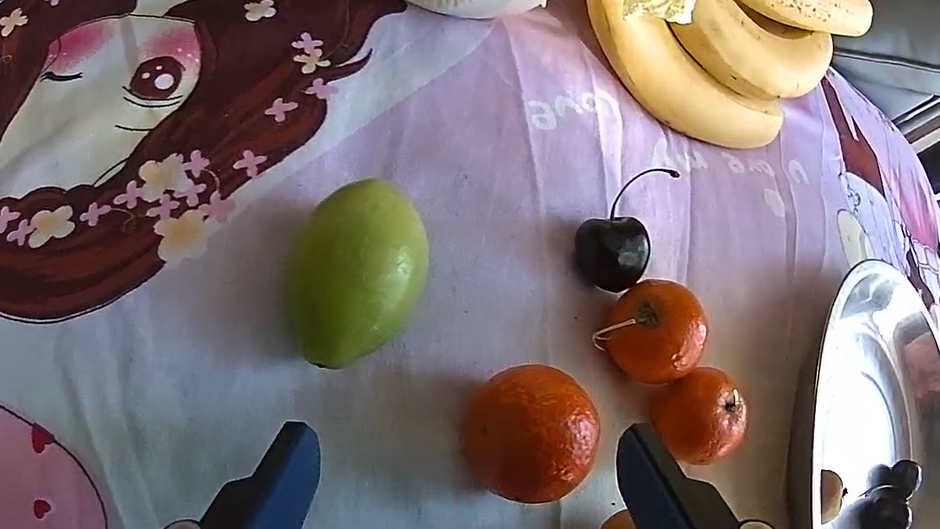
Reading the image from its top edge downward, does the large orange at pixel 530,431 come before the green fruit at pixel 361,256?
no
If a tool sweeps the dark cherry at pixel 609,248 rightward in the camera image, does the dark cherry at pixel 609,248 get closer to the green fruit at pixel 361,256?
no
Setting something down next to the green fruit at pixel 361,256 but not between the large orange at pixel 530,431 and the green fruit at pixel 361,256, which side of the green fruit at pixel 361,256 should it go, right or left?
left
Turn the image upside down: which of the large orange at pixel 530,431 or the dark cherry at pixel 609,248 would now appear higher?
the large orange
